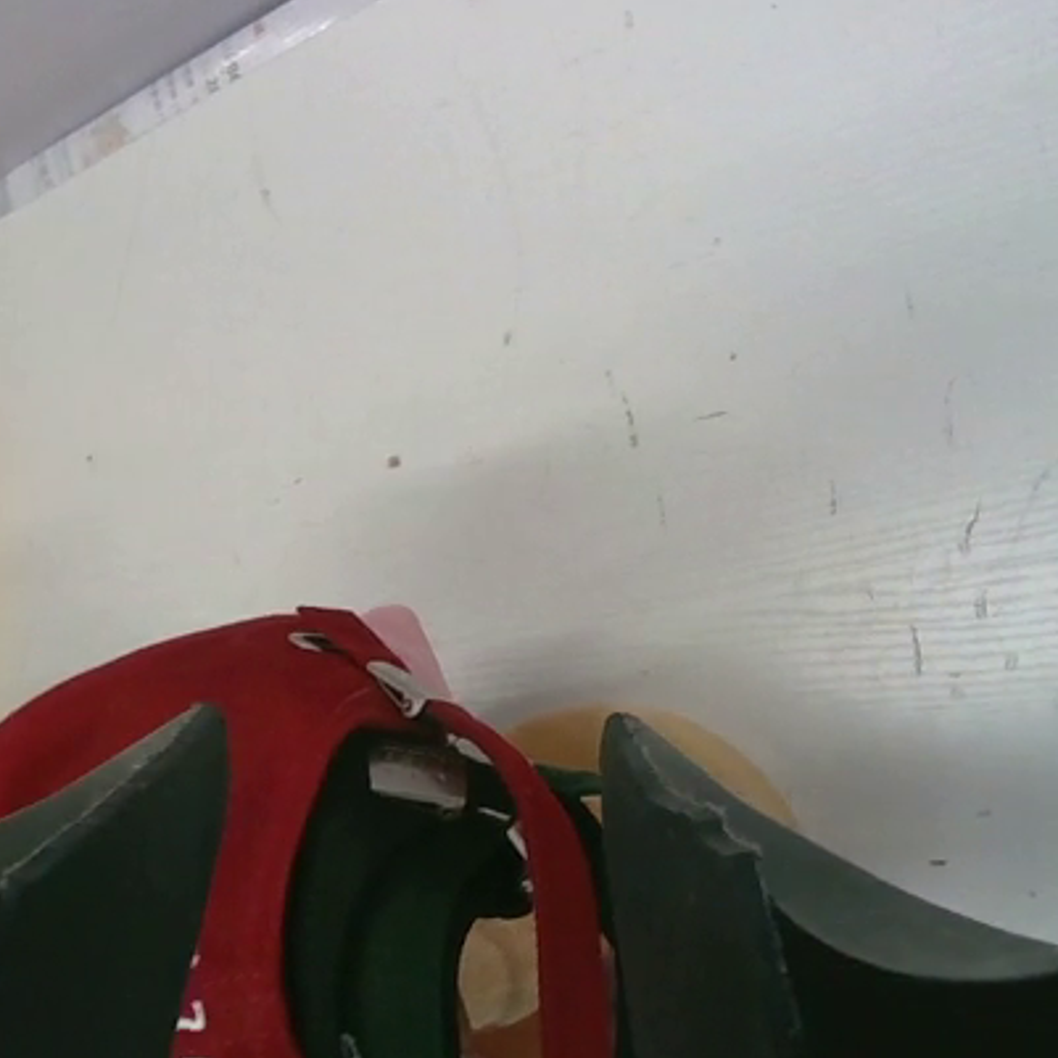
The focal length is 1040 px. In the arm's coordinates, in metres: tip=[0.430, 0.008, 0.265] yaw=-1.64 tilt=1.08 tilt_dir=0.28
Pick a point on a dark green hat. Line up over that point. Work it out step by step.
Dark green hat: at (402, 1030)
Where the gripper would land: (825, 729)
Error right in the image ≈ -0.020 m
Error up in the image ≈ -0.052 m
Image right, in the arm's axes = (cos(yaw), sin(yaw)) = (cos(-1.64), sin(-1.64)) = (-0.069, -0.998)
Image up, in the arm's axes = (-sin(yaw), cos(yaw)) = (0.998, -0.069)
Move = error right × image right + error up × image up = -0.020 × (-0.069, -0.998) + (-0.052) × (0.998, -0.069) = (-0.051, 0.024) m
Target = tip + move = (0.430, 0.008) + (-0.051, 0.024) = (0.379, 0.032) m
Distance to move = √((-0.051)² + 0.024²) = 0.056 m
Lined up before moving (within 0.02 m)? 0.056 ≥ 0.02, so no
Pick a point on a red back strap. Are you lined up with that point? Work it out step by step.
Red back strap: at (402, 695)
Where the gripper would land: (825, 729)
Error right in the image ≈ -0.035 m
Error up in the image ≈ 0.008 m
Image right, in the arm's axes = (cos(yaw), sin(yaw)) = (cos(-1.64), sin(-1.64)) = (-0.069, -0.998)
Image up, in the arm's axes = (-sin(yaw), cos(yaw)) = (0.998, -0.069)
Move = error right × image right + error up × image up = -0.035 × (-0.069, -0.998) + 0.008 × (0.998, -0.069) = (0.010, 0.034) m
Target = tip + move = (0.430, 0.008) + (0.010, 0.034) = (0.440, 0.042) m
Distance to move = √(0.010² + 0.034²) = 0.035 m
Lined up (within 0.02 m)? 0.035 ≥ 0.02, so no
